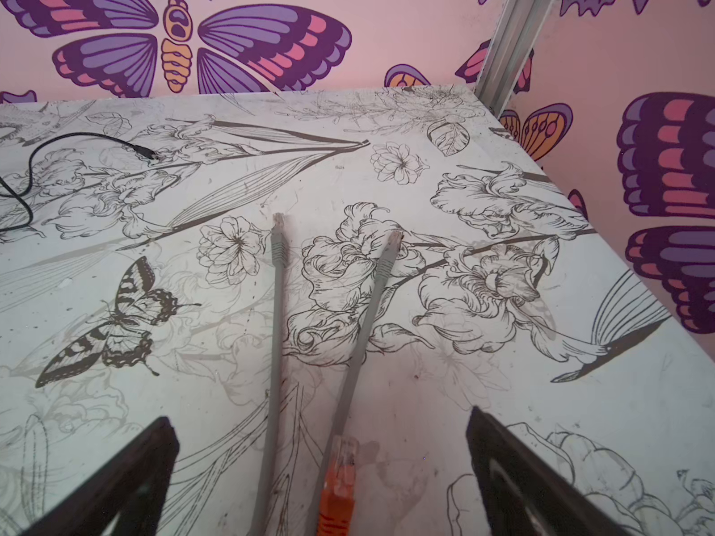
- What's the range from the camera to the surface at (107, 303)?
A) 18.2 cm B) 30.4 cm C) 10.8 cm
- A
- What's the range from the camera to the surface at (134, 386)?
A) 15.7 cm B) 8.6 cm C) 28.5 cm
- A
- What's the range from the camera to the surface at (137, 316)?
A) 36.4 cm B) 18.0 cm C) 8.9 cm D) 4.4 cm
- B
- What's the range from the camera to the surface at (443, 198)?
A) 27.8 cm B) 46.4 cm
- A
- What's the range from the camera to the surface at (433, 166)?
A) 30.5 cm B) 3.4 cm C) 14.6 cm D) 7.0 cm
- A
- What's the range from the camera to the surface at (499, 64)?
A) 40.4 cm B) 25.7 cm
- A
- distance camera the surface at (473, 105)
A) 38.7 cm B) 20.5 cm
- A
- Measure the surface at (433, 166) to the surface at (134, 386), straight line.
A) 44.6 cm B) 12.4 cm C) 29.1 cm D) 19.0 cm
- C
